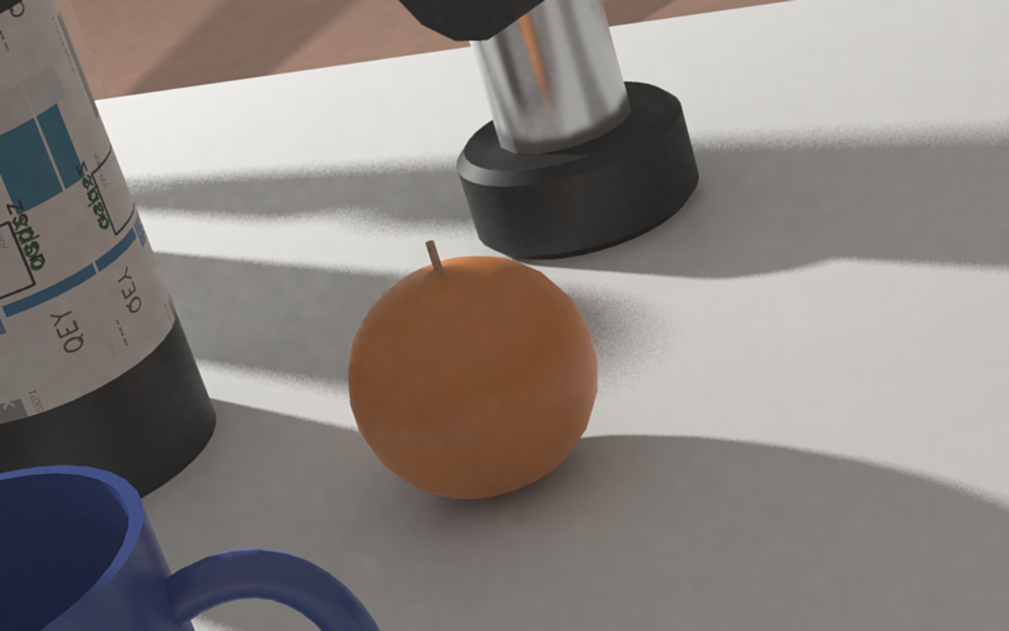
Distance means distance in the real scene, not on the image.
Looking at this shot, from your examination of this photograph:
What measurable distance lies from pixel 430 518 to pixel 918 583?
149mm

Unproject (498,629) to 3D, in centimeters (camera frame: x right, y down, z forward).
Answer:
(-0.1, 7.9, 49.5)

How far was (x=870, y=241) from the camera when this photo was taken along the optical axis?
0.63m

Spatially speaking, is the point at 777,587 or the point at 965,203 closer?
the point at 777,587

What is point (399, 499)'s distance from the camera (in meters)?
0.57

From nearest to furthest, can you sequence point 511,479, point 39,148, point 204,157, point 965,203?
point 511,479
point 39,148
point 965,203
point 204,157

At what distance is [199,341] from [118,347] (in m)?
0.11

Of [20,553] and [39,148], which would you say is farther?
[39,148]

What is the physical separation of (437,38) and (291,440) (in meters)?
3.22

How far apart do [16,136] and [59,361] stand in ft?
0.23

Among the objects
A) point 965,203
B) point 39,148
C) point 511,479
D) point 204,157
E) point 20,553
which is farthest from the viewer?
point 204,157

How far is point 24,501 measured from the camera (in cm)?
42.2

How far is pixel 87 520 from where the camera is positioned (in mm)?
418

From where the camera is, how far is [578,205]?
2.218 feet

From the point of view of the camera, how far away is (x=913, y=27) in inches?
31.54

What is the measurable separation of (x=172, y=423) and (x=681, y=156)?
203 mm

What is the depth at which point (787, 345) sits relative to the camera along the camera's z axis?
1.926ft

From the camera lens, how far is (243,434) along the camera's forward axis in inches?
25.04

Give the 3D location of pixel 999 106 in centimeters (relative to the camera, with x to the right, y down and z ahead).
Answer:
(17.7, -7.5, 70.3)

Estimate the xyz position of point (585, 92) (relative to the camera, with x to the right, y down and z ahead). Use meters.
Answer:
(0.028, -0.077, 0.680)

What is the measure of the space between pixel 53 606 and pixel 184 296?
0.33 metres

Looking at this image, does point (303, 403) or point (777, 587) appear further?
point (303, 403)

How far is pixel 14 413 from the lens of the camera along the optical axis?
59.4 centimetres
